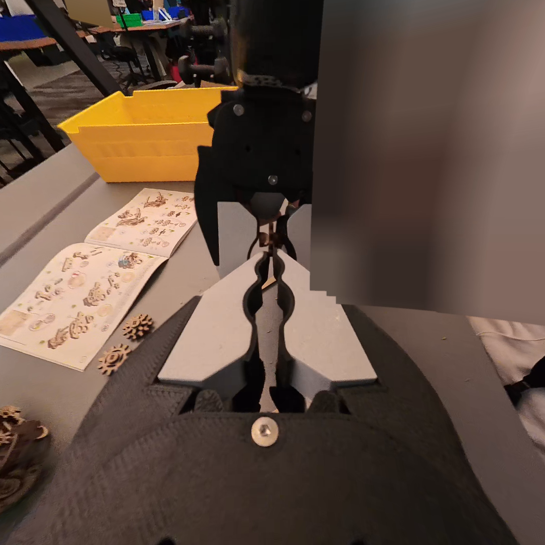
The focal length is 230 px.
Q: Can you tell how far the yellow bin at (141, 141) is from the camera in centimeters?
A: 38
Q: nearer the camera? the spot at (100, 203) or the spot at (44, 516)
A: spot at (44, 516)
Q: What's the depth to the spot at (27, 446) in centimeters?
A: 16
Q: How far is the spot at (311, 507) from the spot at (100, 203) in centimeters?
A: 51
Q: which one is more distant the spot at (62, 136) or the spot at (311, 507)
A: spot at (62, 136)
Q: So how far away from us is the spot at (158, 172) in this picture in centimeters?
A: 42
